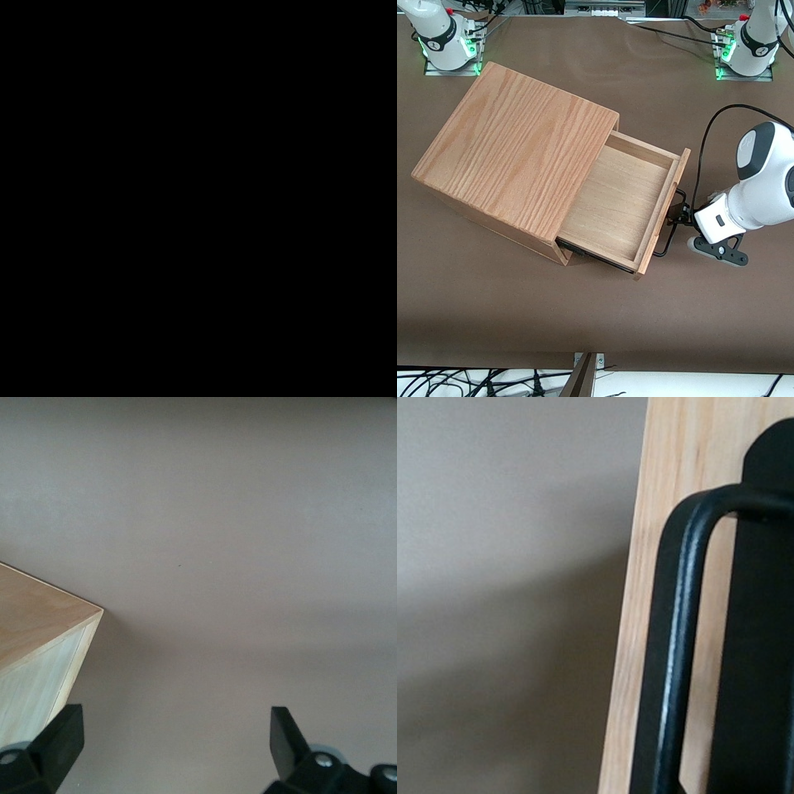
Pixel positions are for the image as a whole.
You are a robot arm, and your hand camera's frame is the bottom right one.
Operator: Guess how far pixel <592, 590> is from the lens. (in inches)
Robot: It's roughly 14.9in from the lens.
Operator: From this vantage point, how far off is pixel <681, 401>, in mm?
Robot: The camera is 179mm from pixel <681, 401>.
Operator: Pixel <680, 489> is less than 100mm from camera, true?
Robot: No
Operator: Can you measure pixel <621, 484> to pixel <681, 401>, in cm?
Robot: approx 20.5cm
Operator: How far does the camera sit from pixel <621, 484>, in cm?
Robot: That's 38.4cm.
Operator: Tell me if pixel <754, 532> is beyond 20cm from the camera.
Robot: No
